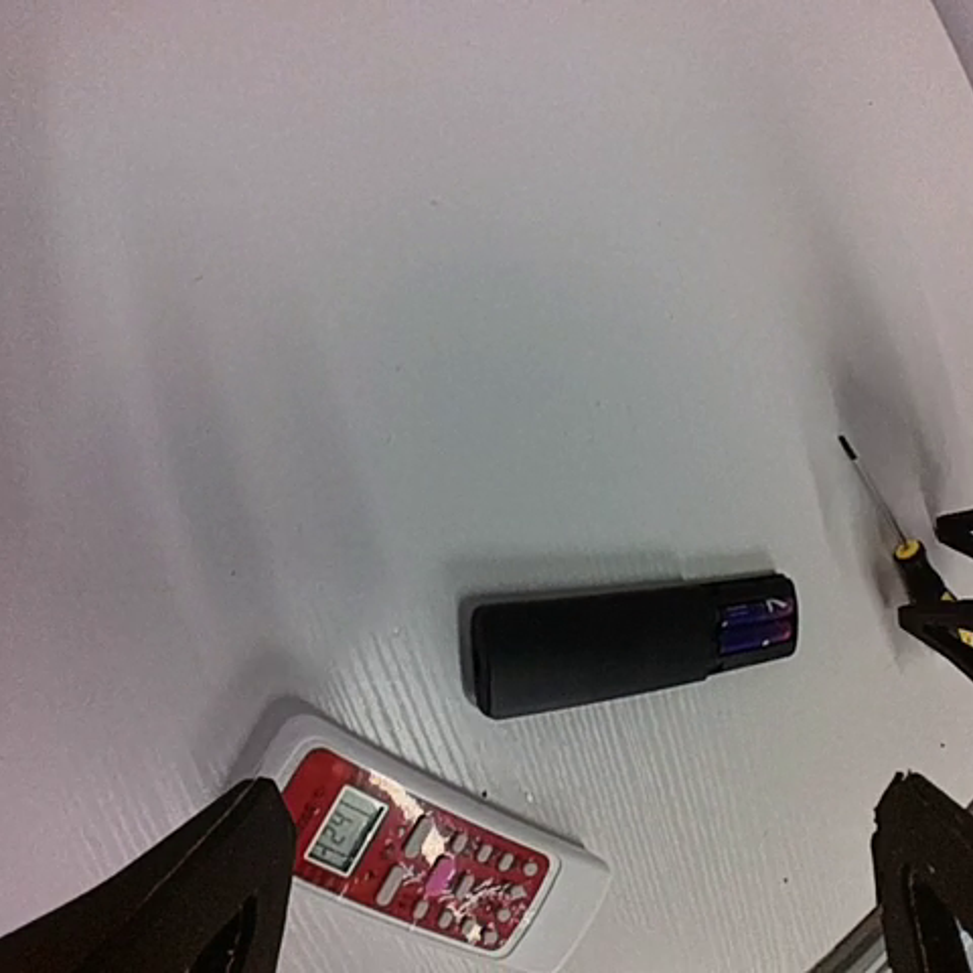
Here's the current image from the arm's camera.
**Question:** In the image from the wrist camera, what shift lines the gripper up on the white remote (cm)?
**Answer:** left by 5.7; down by 9.8

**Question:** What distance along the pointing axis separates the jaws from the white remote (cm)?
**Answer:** 6.0

